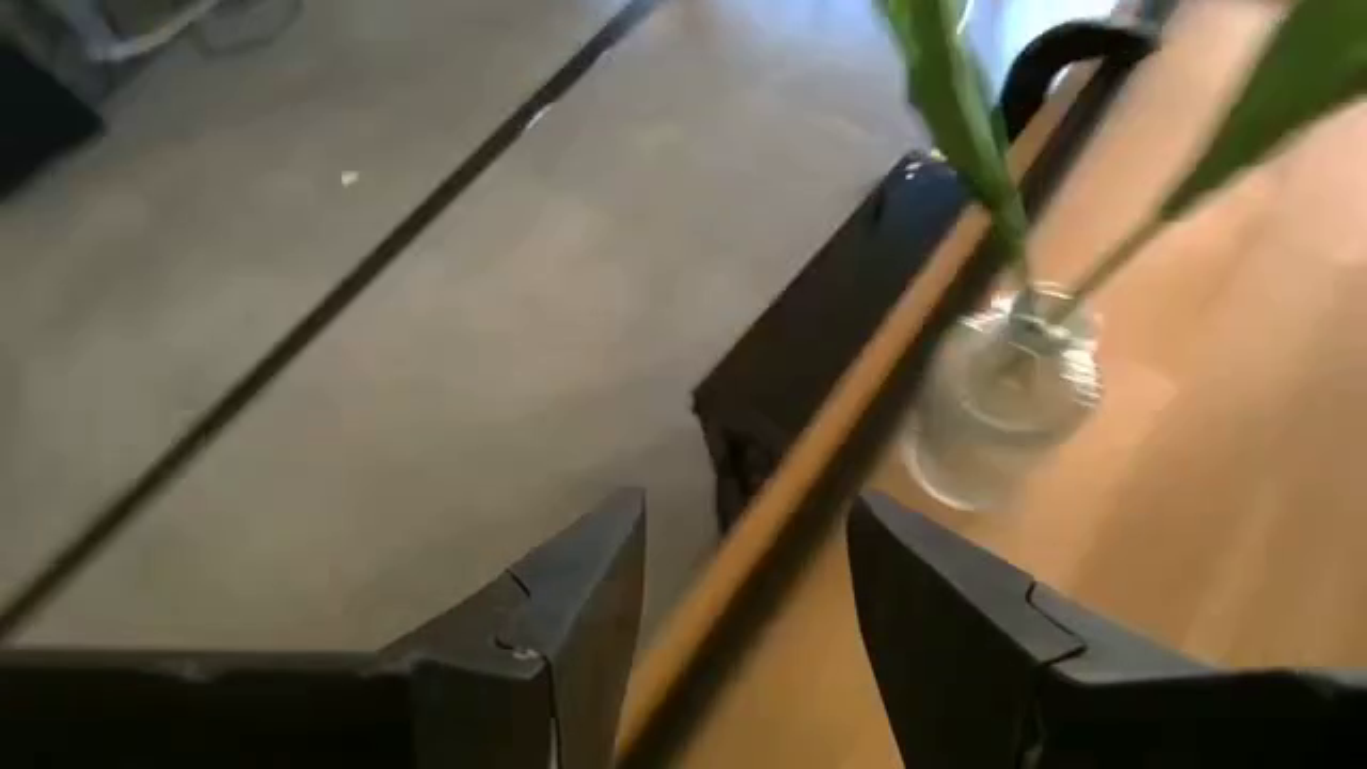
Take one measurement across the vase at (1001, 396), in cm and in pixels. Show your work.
Physical size ≈ 6.3 cm
Endpoints: (943, 339), (1055, 448)
Size in the image = √((1055 - 943)² + (448 - 339)²) = 156 px
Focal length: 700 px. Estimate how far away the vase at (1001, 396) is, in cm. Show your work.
Distance from the camera = focal length × physical size / size in the image = 700 × 6.3 / 156 = 28.3 cm
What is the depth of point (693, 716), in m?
0.297
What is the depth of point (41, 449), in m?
1.550
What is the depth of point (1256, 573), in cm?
28.8
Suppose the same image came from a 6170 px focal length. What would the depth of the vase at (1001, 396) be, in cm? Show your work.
Distance from the camera = focal length × physical size / size in the image = 6170 × 6.3 / 156 = 249.2 cm
